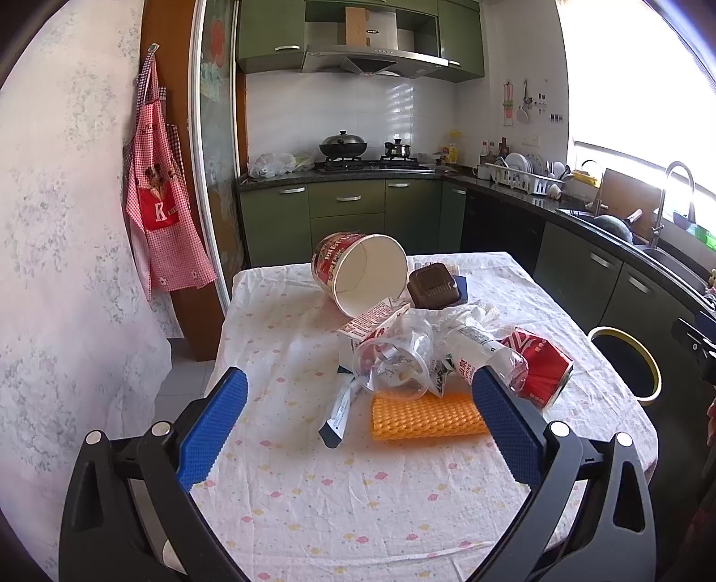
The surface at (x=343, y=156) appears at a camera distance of 64 inches.
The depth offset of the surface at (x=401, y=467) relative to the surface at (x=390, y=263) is -8 inches.
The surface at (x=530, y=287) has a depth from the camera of 20 inches.
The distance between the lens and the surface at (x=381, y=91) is 67 inches.
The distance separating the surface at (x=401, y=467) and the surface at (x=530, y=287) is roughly 18 inches.
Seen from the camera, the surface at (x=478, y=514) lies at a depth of 7 inches.
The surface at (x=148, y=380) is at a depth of 30 inches.
